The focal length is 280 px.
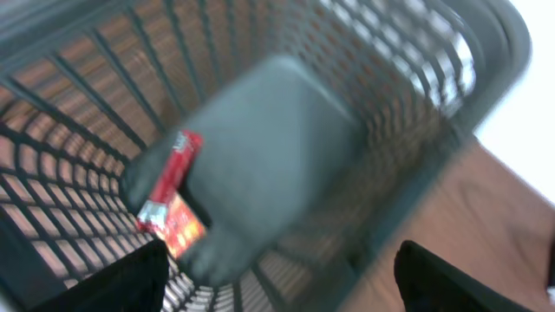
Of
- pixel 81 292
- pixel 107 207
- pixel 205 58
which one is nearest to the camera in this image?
pixel 81 292

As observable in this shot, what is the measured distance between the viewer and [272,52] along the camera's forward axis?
0.49m

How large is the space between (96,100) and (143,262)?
269 millimetres

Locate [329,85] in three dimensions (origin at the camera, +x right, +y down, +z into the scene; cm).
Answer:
(8.6, -12.2, 48.3)

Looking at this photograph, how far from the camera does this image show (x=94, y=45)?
0.24 meters

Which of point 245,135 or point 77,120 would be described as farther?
point 245,135

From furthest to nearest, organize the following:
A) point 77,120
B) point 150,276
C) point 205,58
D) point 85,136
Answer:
point 205,58 → point 85,136 → point 77,120 → point 150,276

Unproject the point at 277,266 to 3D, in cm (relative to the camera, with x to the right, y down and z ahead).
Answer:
(-0.3, 11.6, 29.5)

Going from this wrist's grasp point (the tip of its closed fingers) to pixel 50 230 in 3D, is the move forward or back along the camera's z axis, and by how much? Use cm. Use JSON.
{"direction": "forward", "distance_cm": 11.9}

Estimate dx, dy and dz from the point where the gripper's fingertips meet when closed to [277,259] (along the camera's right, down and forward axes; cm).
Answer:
(-0.2, 8.3, 22.2)

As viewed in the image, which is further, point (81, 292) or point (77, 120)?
point (77, 120)

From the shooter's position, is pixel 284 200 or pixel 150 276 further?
pixel 284 200

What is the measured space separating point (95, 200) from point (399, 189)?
0.32 meters

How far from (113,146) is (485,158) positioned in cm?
61.9

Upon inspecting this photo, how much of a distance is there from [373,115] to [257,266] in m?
0.29

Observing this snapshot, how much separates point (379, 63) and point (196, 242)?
351mm

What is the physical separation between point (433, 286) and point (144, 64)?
1.058 feet

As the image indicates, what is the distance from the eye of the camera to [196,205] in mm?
407

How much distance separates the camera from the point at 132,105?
330 mm

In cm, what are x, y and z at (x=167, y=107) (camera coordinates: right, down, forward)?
(-15.2, -6.7, 38.3)

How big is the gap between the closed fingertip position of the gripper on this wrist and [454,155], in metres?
0.16

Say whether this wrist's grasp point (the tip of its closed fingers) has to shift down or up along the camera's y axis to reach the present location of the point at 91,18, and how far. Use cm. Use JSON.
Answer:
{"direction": "up", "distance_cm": 14.6}

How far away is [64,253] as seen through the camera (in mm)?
208

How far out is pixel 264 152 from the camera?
445mm

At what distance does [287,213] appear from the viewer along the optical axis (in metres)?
0.42

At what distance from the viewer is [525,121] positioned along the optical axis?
445 mm

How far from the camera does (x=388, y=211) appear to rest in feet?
0.59
